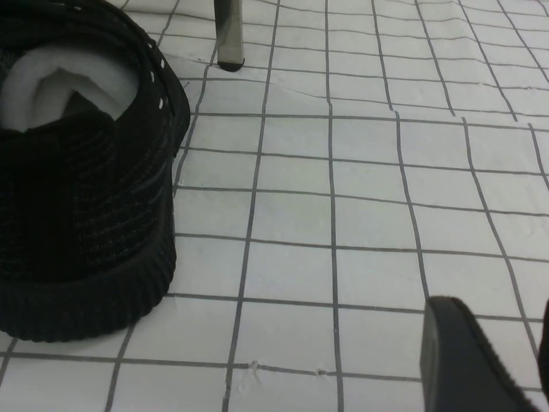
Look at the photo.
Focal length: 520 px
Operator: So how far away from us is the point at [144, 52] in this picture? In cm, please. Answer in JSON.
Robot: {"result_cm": 30.9}
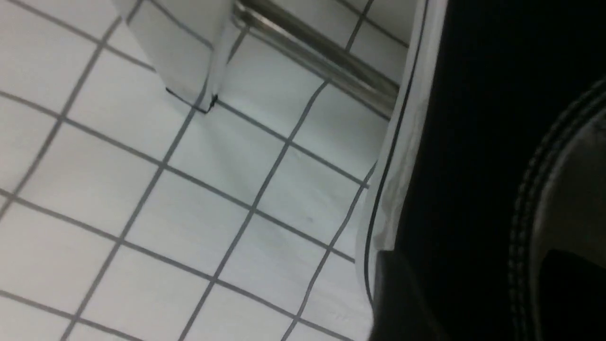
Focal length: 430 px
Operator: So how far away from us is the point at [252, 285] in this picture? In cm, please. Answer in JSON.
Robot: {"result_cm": 21.7}
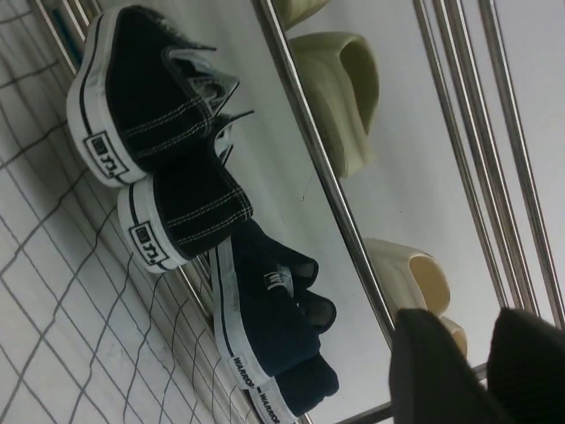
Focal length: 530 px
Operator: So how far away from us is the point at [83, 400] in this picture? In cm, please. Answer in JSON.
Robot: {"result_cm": 34.8}
